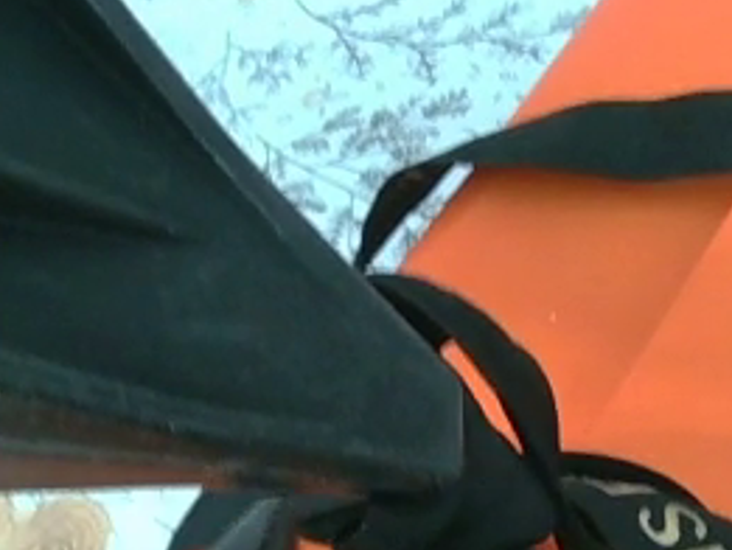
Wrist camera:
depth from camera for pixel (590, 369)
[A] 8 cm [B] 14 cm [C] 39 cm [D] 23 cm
[D]
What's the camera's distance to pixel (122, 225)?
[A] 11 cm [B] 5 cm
[A]
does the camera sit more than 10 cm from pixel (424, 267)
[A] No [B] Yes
[B]
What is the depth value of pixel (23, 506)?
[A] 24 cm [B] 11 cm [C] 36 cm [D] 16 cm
[C]
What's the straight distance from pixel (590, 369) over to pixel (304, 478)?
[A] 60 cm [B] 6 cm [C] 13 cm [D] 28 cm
[C]
